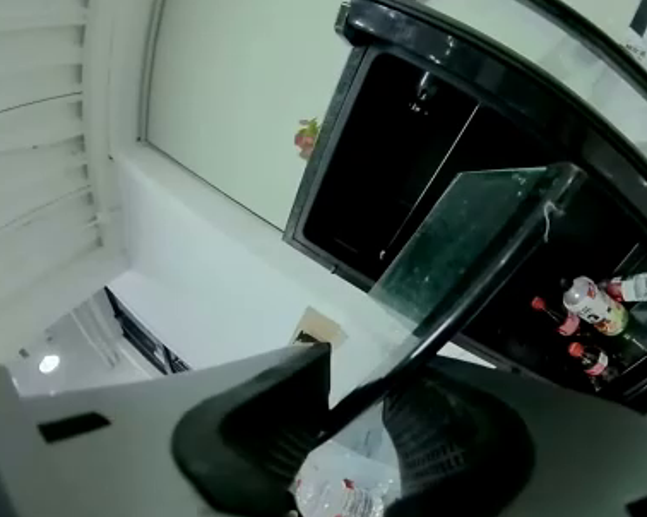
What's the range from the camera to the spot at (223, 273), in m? 1.500
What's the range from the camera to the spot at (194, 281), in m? 1.733
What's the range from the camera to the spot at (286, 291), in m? 1.324
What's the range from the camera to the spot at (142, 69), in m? 1.246
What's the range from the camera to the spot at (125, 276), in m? 2.472
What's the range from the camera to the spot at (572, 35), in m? 0.233
